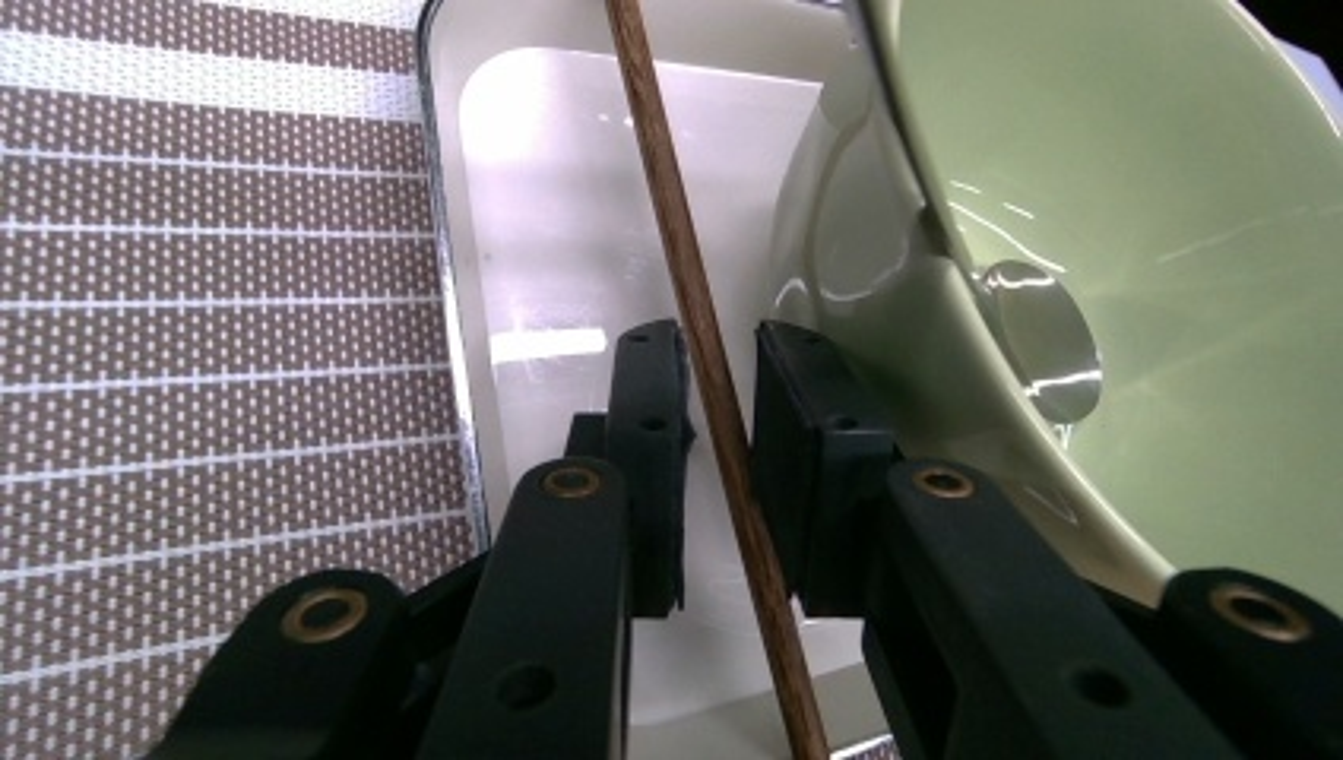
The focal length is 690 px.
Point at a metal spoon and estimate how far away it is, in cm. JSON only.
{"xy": [1040, 324], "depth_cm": 14.8}
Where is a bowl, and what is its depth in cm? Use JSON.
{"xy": [1141, 191], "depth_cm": 14.6}
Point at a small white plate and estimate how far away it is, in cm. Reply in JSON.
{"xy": [540, 204], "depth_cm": 13.2}
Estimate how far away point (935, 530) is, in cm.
6.2
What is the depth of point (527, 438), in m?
0.115
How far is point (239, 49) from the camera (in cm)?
12.2
